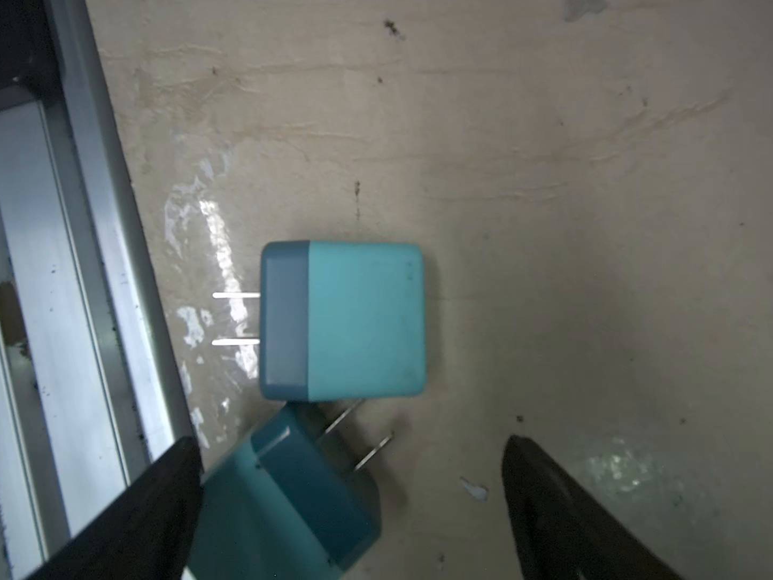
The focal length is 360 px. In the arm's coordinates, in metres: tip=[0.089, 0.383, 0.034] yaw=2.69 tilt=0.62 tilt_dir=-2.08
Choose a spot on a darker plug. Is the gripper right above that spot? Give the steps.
Darker plug: pixel (293, 494)
Going straight down, the gripper lands at: (355, 431)
Error right in the image ~ -0.017 m
Error up in the image ~ -0.007 m
Image right, in the arm's axes = (cos(yaw), sin(yaw)) = (cos(2.69), sin(2.69)) = (-0.900, 0.436)
Image up, in the arm's axes = (-sin(yaw), cos(yaw)) = (-0.436, -0.900)
Move = error right * image right + error up * image up = -0.017 * (-0.900, 0.436) + (-0.007) * (-0.436, -0.900) = (0.018, -0.001) m
New position = tip + move = (0.089, 0.383) + (0.018, -0.001) = (0.107, 0.382) m
Length of the move = sqrt(0.018**2 + (-0.001)**2) = 0.018 m
Lined up (within 0.02 m)? 0.018 < 0.02, so yes
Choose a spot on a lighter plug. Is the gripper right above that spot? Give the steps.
Lighter plug: pixel (349, 321)
Going straight down, the gripper lands at: (355, 431)
Error right in the image ~ -0.003 m
Error up in the image ~ 0.034 m
Image right, in the arm's axes = (cos(yaw), sin(yaw)) = (cos(2.69), sin(2.69)) = (-0.900, 0.436)
Image up, in the arm's axes = (-sin(yaw), cos(yaw)) = (-0.436, -0.900)
Move = error right * image right + error up * image up = -0.003 * (-0.900, 0.436) + 0.034 * (-0.436, -0.900) = (-0.012, -0.032) m
New position = tip + move = (0.089, 0.383) + (-0.012, -0.032) = (0.077, 0.351) m
Length of the move = sqrt((-0.012)**2 + (-0.032)**2) = 0.034 m
Lined up (within 0.02 m)? 0.034 >= 0.02, so no
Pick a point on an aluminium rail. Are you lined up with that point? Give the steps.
Aluminium rail: pixel (70, 271)
Going straight down, the gripper lands at: (355, 431)
Error right in the image ~ -0.099 m
Error up in the image ~ 0.048 m
Image right, in the arm's axes = (cos(yaw), sin(yaw)) = (cos(2.69), sin(2.69)) = (-0.900, 0.436)
Image up, in the arm's axes = (-sin(yaw), cos(yaw)) = (-0.436, -0.900)
Move = error right * image right + error up * image up = -0.099 * (-0.900, 0.436) + 0.048 * (-0.436, -0.900) = (0.068, -0.086) m
New position = tip + move = (0.089, 0.383) + (0.068, -0.086) = (0.157, 0.297) m
Length of the move = sqrt(0.068**2 + (-0.086)**2) = 0.110 m
Lined up (within 0.02 m)? 0.110 >= 0.02, so no
